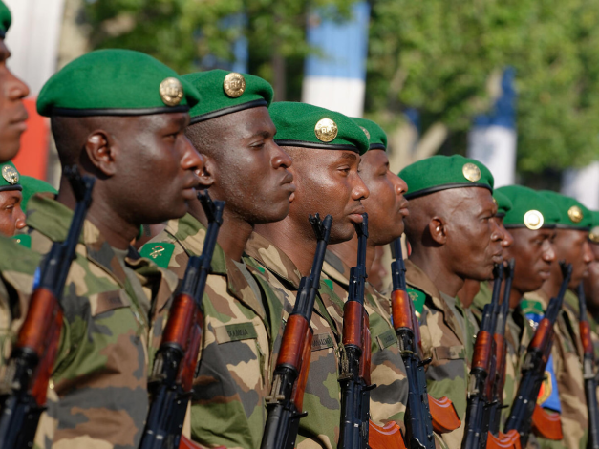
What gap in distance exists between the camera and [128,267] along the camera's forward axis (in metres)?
6.13

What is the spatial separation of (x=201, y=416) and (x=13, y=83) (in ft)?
5.05

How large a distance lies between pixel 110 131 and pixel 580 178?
48.7 metres

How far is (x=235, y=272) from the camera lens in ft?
23.4

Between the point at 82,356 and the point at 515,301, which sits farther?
the point at 515,301

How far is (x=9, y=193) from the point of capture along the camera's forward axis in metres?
9.21

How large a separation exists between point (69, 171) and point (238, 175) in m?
2.26

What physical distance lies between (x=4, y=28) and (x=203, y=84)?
7.66 ft

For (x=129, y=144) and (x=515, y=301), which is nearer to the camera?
(x=129, y=144)

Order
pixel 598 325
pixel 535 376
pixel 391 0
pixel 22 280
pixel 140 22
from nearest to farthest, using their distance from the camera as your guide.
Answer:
1. pixel 22 280
2. pixel 535 376
3. pixel 598 325
4. pixel 140 22
5. pixel 391 0

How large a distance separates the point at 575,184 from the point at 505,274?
1670 inches

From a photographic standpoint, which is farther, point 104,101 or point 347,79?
point 347,79

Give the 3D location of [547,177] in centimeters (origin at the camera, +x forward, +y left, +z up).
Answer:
(6152, -717, 137)

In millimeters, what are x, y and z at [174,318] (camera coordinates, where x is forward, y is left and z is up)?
(5738, 336, -253)

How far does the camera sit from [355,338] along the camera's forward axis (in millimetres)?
8131

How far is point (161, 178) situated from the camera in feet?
19.8

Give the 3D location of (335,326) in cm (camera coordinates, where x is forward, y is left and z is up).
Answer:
(842, -14, -40)

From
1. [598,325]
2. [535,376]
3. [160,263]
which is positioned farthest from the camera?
[598,325]

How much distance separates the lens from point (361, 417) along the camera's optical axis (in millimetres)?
8139

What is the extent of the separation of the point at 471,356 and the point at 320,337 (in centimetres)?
311

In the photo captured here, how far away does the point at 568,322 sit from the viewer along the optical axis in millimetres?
14365

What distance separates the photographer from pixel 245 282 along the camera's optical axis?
23.5 ft

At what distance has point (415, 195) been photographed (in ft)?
38.2
